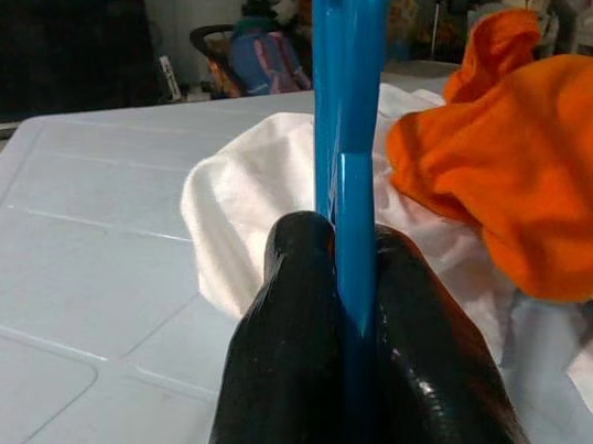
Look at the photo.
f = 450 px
proximity winner pixel (543, 354) vs pixel (34, 147)	pixel (543, 354)
depth reading for pixel (491, 361) (cm)	6
front-most of pixel (224, 246), pixel (146, 197)	pixel (224, 246)
camera-to-pixel (448, 117) distance (cm)	22
